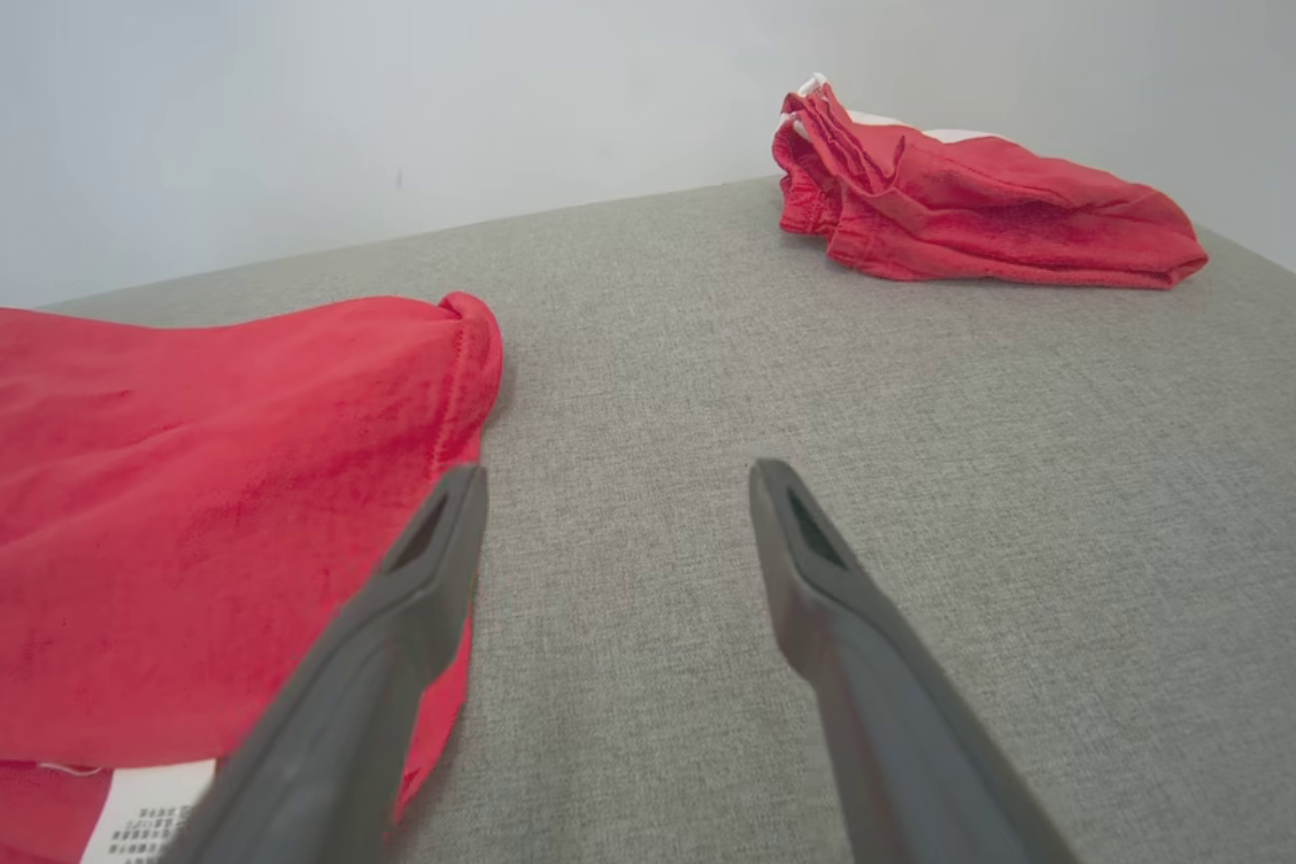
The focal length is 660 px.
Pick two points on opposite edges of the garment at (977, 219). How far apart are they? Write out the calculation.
Actual size ~ 19.7 cm
Opposite edges: (773, 150), (1172, 286)
Size in pixels = sqrt((1172 - 773)**2 + (286 - 150)**2) = 422 px
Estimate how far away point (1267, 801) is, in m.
0.13
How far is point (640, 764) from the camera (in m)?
0.15
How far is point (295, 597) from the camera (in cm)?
17.8
